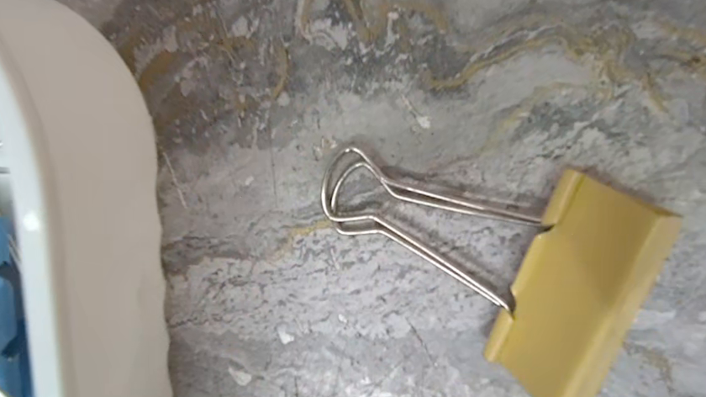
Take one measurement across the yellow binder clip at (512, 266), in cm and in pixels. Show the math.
Actual size ≈ 8.2 cm
Edges: (327, 170), (629, 326)
Apparent size = √((629 − 327)² + (326 − 170)²) = 340 px
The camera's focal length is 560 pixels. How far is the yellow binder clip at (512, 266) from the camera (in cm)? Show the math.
Depth = focal length × actual size / apparent size = 560 × 8.2 / 340 = 13.5 cm
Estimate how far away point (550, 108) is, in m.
0.14
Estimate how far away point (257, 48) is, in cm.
14.9
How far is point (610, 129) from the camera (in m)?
0.14
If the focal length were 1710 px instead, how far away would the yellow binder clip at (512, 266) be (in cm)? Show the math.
Depth = focal length × actual size / apparent size = 1710 × 8.2 / 340 = 41.2 cm
